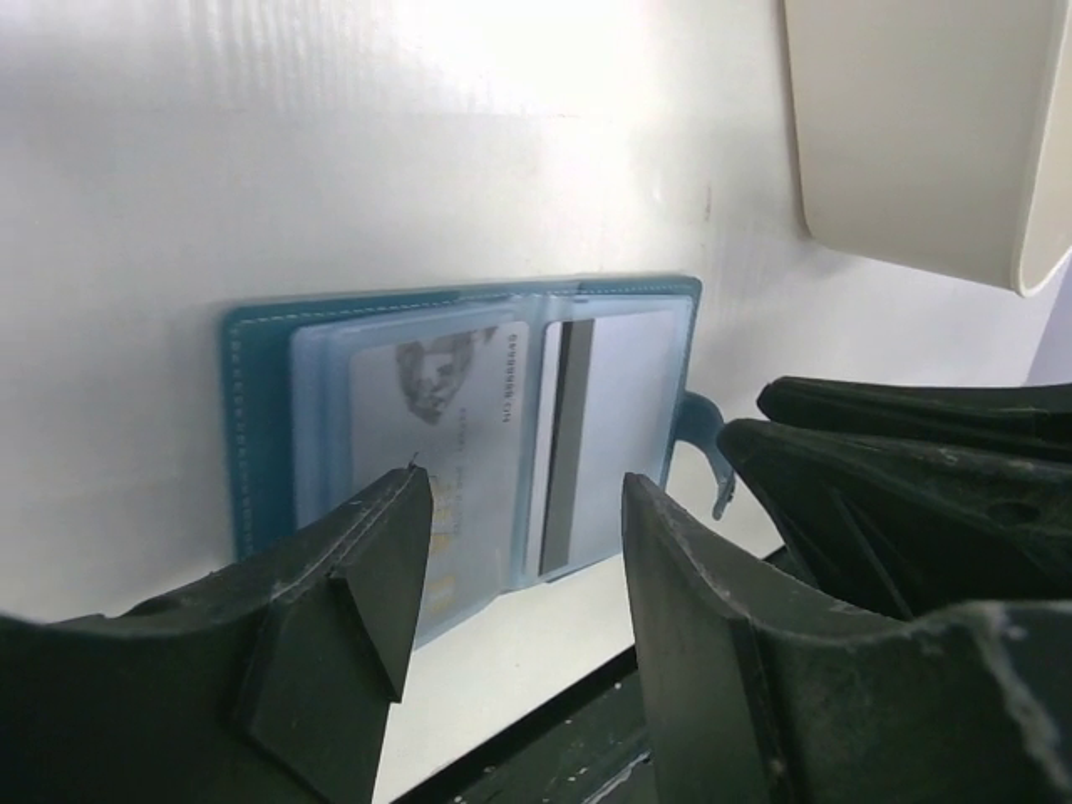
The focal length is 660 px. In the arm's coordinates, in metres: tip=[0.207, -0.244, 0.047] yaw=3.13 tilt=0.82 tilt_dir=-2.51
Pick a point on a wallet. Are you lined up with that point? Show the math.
Wallet: pixel (530, 392)
Where the gripper would land if it went straight down: (455, 429)
Error right in the image ≈ 0.026 m
Error up in the image ≈ 0.001 m
Image right, in the arm's axes = (cos(yaw), sin(yaw)) = (cos(3.13), sin(3.13)) = (-1.000, 0.012)
Image up, in the arm's axes = (-sin(yaw), cos(yaw)) = (-0.012, -1.000)
Move = error right × image right + error up × image up = 0.026 × (-1.000, 0.012) + 0.001 × (-0.012, -1.000) = (-0.026, -0.001) m
Target = tip + move = (0.207, -0.244) + (-0.026, -0.001) = (0.181, -0.245) m
Distance to move = √((-0.026)² + (-0.001)²) = 0.026 m
Lined up (within 0.02 m)? 0.026 ≥ 0.02, so no
